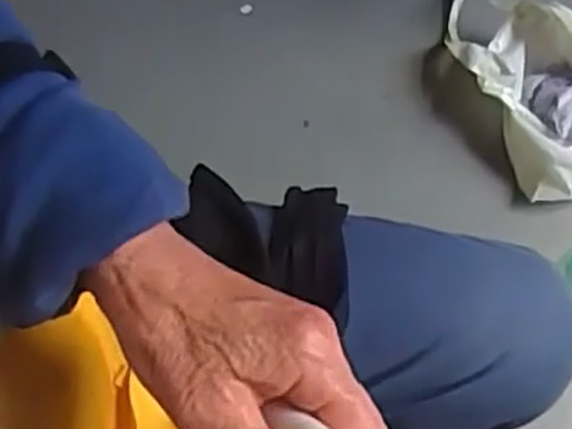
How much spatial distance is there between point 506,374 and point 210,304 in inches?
11.04

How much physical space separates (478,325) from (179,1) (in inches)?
29.88

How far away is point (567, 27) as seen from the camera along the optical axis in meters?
0.950

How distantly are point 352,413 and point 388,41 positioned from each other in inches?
32.69

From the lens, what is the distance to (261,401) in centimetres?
32.6

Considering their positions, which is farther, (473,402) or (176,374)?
(473,402)

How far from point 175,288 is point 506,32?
76.8cm

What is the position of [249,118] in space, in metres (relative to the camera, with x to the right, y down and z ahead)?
(-0.047, -0.123, 1.125)

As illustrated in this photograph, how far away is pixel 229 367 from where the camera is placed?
314 mm

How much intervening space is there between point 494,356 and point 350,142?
1.916 ft

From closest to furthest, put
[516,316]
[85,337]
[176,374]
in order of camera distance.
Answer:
[176,374], [85,337], [516,316]

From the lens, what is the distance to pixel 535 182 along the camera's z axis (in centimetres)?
95.4

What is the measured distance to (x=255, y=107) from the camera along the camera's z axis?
112.5 cm

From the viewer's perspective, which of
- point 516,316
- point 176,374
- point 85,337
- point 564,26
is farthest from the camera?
point 564,26

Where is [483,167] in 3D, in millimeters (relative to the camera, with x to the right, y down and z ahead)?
(227, -54, 1017)

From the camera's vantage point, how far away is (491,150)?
39.75 inches

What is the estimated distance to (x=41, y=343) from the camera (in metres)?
0.415

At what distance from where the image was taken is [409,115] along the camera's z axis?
3.486 feet

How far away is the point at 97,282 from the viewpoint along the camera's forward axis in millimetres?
329

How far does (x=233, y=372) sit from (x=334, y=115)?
2.649 feet

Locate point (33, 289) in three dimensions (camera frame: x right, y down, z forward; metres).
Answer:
(-0.091, 0.027, 0.325)

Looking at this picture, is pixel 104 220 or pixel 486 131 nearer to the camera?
pixel 104 220

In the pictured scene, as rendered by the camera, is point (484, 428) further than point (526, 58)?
No
